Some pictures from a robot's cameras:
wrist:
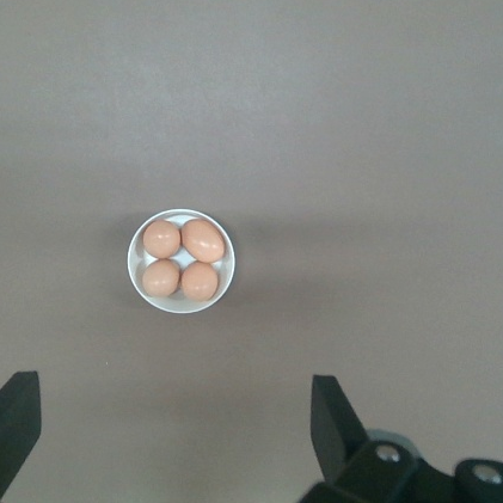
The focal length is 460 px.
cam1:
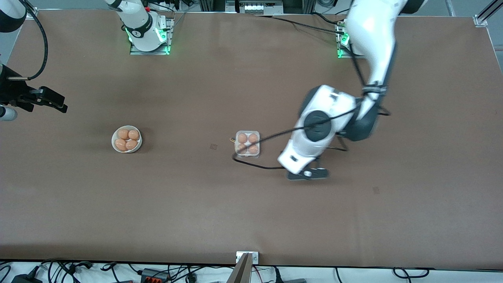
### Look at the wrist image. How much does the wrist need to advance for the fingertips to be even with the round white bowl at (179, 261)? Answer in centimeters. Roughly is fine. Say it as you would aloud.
thirty-eight centimetres

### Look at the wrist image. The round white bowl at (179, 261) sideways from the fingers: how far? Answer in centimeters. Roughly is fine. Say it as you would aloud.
left by two centimetres

